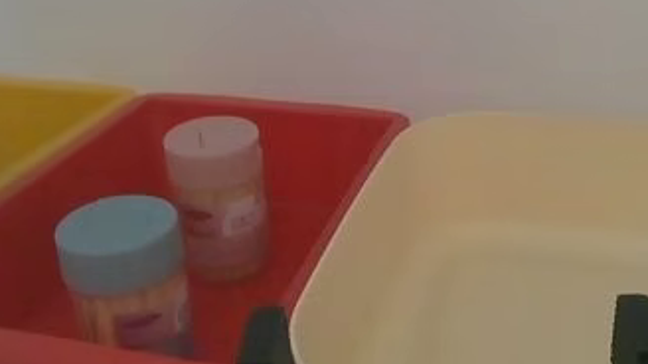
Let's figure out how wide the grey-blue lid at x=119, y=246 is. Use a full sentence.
To fit around the grey-blue lid at x=119, y=246, the fingers should spread 4.7 cm.
